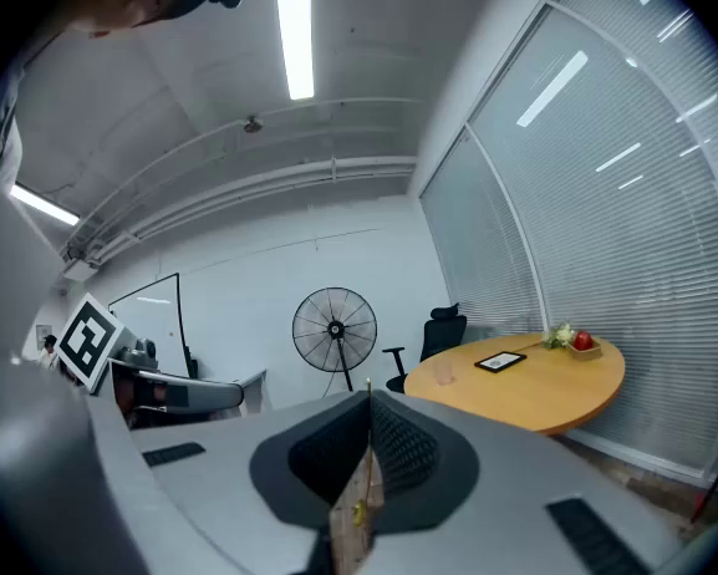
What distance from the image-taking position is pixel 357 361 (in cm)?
167.1

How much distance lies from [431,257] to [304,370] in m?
1.908

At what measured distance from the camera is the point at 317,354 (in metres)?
1.557

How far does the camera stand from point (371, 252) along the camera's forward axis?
2202 mm

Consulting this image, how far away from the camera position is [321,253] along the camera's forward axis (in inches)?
85.65

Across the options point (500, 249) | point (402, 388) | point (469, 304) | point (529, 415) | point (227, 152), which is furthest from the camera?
point (227, 152)

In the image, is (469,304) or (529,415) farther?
(469,304)

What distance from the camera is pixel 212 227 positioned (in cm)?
218.6

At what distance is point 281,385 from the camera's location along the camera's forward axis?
1.873m

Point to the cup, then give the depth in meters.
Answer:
(447,369), 0.689 meters

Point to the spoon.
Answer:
[359, 513]

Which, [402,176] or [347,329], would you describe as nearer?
[347,329]

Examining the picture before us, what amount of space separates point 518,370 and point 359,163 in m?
2.177

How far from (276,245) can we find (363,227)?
3.541 ft

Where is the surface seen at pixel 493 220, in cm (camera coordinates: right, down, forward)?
(97.5, -50.2, 115.8)

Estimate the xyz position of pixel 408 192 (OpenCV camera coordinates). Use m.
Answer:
(0.651, -1.278, 2.326)

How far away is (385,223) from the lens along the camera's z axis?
2.284 meters

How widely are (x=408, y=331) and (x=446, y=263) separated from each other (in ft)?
2.817

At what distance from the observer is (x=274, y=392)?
1.850 meters
